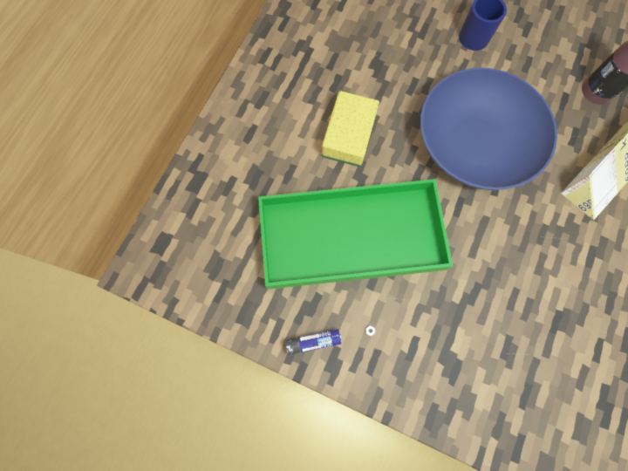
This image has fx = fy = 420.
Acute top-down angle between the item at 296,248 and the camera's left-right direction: 6 degrees
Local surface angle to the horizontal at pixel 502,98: 41 degrees
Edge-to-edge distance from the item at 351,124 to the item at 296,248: 3.9 centimeters
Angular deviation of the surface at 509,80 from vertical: 22 degrees
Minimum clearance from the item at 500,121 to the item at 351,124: 5.8 centimeters
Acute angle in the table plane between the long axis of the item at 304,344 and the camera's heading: 77 degrees
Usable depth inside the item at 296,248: 2.4 centimeters
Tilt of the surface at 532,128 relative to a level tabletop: 45 degrees
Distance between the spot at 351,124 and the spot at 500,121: 21.6 centimeters
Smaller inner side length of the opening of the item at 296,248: 10.7 centimeters
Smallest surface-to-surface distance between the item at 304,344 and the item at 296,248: 5.8 centimeters
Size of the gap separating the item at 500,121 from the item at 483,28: 6.3 centimeters
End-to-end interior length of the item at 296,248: 22.0 centimeters
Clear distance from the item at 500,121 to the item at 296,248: 1.4 centimeters
